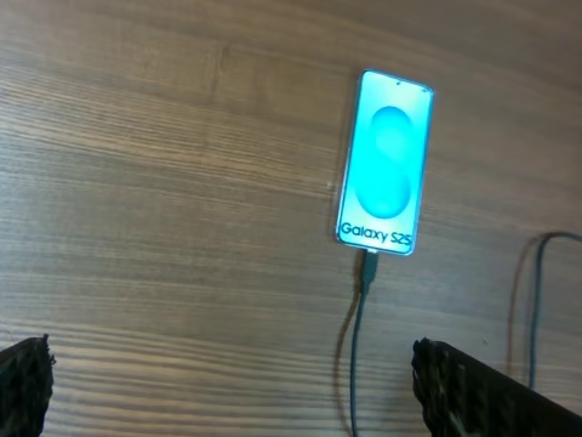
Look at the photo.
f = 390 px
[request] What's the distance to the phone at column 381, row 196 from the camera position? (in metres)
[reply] around 0.322 metres
